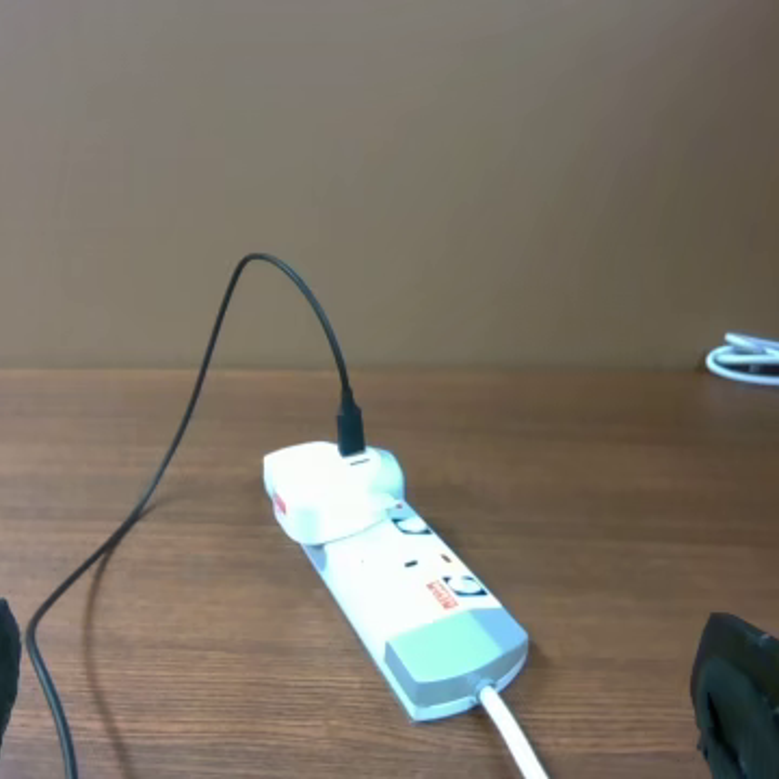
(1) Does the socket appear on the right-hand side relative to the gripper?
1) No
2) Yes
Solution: 2
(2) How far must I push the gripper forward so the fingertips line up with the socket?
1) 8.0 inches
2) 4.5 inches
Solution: 1
